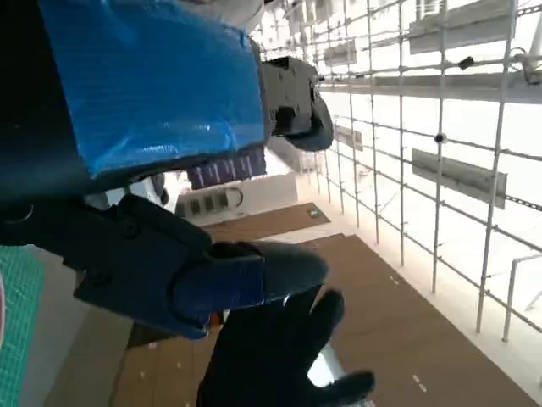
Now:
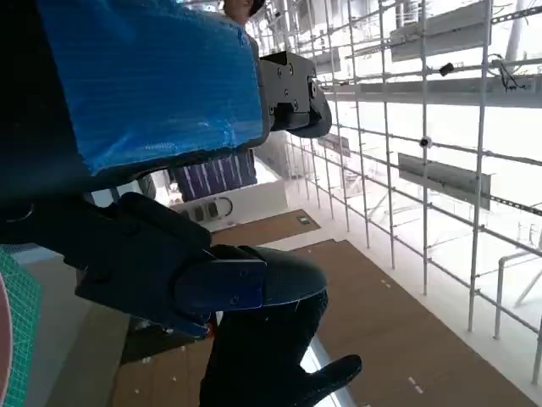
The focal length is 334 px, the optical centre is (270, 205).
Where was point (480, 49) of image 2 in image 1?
[503, 42]
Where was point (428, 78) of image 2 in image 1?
[446, 72]
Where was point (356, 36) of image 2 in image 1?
[374, 27]
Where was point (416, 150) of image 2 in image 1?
[431, 146]
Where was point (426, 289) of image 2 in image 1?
[435, 288]
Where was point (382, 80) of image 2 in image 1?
[399, 74]
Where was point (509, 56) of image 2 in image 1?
[534, 50]
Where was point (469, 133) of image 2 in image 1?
[487, 130]
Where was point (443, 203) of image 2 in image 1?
[456, 201]
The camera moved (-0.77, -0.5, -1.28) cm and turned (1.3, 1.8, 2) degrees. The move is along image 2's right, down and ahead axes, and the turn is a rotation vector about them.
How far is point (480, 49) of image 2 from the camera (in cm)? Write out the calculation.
In image 1: (503, 42)
Lens distortion: small
With the camera's turn undone = (503, 42) rotated by (-1.3, -1.8, -2) degrees = (480, 47)
Shift in y = 47 − 49 = -2 px, too small to triangulate
Estimated depth ≈ 234.0 cm
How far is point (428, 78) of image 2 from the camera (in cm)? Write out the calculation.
In image 1: (446, 72)
Lens distortion: small
With the camera's turn undone = (446, 72) rotated by (-1.3, -1.8, -2) degrees = (427, 77)
Shift in x = 427 − 428 = -1 px, too small to triangulate
Estimated depth ≈ 285.6 cm
